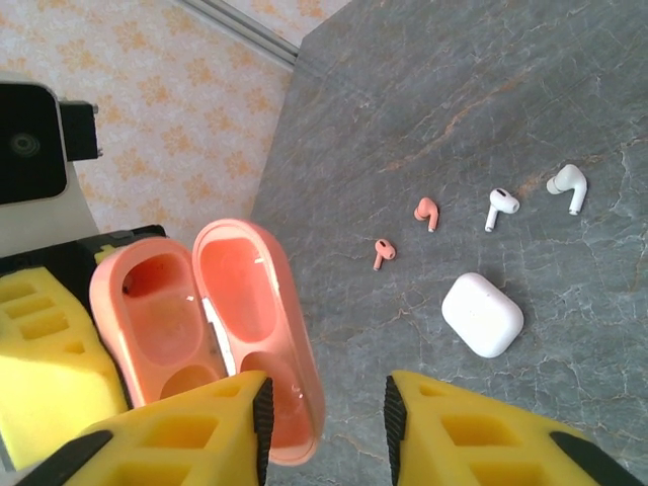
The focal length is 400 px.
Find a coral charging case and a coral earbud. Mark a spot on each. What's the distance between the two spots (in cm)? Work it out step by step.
Coral charging case: pixel (152, 289), depth ≈ 10.7 cm
Coral earbud: pixel (426, 210), depth ≈ 36.0 cm
Gap across the image ≈ 14.3 cm
Depth gap = 36.0 - 10.7 = 25.3 cm
Straight-line distance = √(gap across the image² + depth gap²) = √(14.3² + 25.3²) = 29.1 cm
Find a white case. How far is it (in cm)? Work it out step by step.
Location: (487, 319)
Edges: (450, 290), (511, 342)
Span in pixels = √((511 - 450)² + (342 - 290)²) = 80 px
True span ≈ 5.6 cm
Distance from the camera = focal length × true span / span in pixels = 400 × 5.6 / 80 = 28.0 cm
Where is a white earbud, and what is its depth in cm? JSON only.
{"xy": [502, 201], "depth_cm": 29.4}
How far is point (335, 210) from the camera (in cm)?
50.6
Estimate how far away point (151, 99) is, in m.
0.71
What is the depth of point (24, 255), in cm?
14.4
